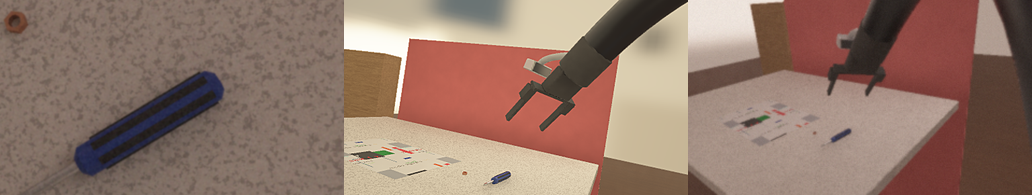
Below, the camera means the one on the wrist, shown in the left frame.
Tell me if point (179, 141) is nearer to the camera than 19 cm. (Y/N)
N
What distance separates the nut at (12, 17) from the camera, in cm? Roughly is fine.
Approx. 26 cm
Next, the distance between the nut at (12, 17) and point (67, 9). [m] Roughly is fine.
Approx. 0.03 m
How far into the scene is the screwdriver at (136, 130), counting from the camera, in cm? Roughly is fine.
Approx. 23 cm
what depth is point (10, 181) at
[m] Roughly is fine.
Approx. 0.25 m
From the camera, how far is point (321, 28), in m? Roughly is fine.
Approx. 0.25 m
